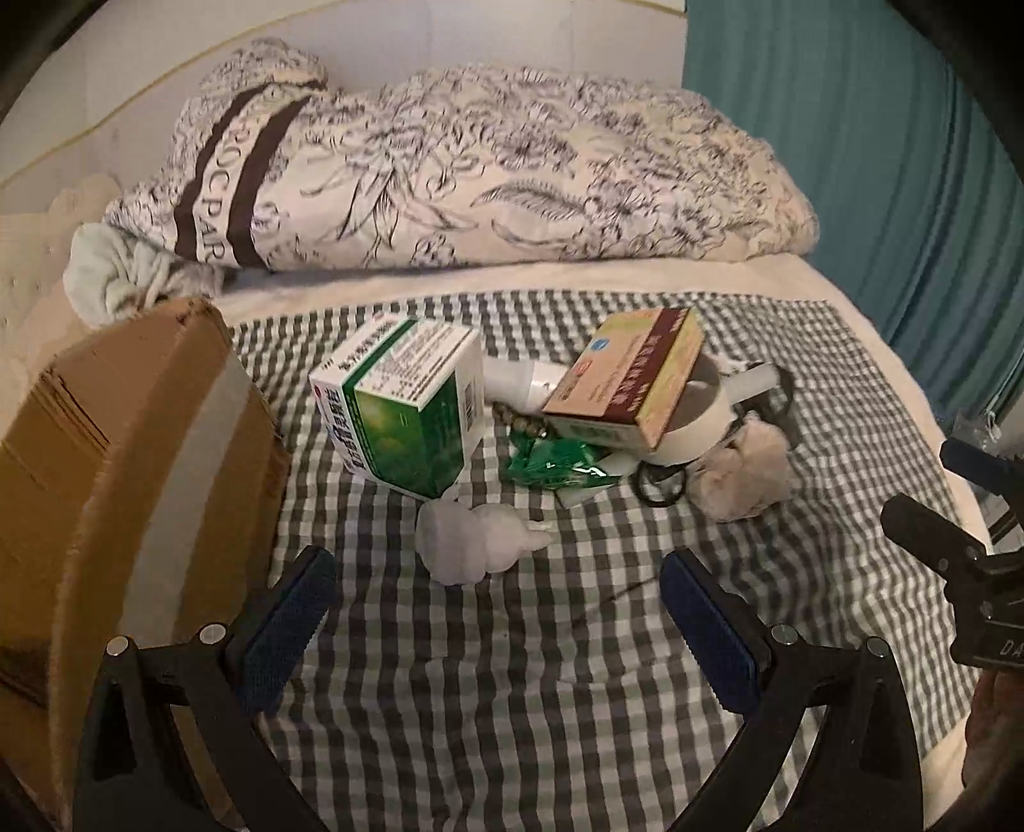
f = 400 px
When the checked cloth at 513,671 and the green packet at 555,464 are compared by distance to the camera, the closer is the checked cloth.
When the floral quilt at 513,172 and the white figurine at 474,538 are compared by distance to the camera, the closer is the white figurine.
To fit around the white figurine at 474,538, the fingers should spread 5.9 cm.
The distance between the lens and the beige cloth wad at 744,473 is 23.9 cm.
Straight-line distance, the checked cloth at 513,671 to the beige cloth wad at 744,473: 20.0 cm.
